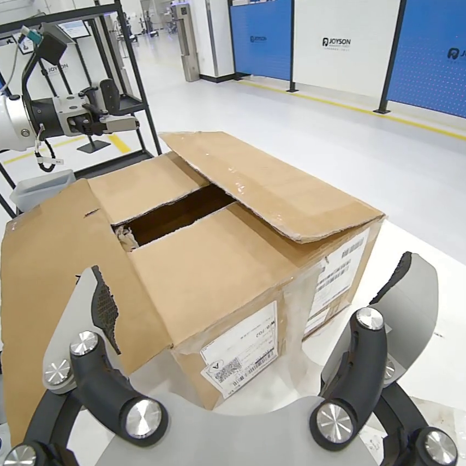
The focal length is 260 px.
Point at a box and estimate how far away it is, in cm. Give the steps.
Position in the image: (250, 251)
Opposite edges: (1, 304), (374, 239)
Apparent span = √((374 - 1)² + (304 - 239)²) = 379 px
Real span ≈ 35.9 cm
Distance from the camera = focal length × real span / apparent span = 260 × 35.9 / 379 = 24.6 cm
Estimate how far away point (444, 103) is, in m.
2.332
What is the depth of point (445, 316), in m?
0.341
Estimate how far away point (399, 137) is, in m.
2.310
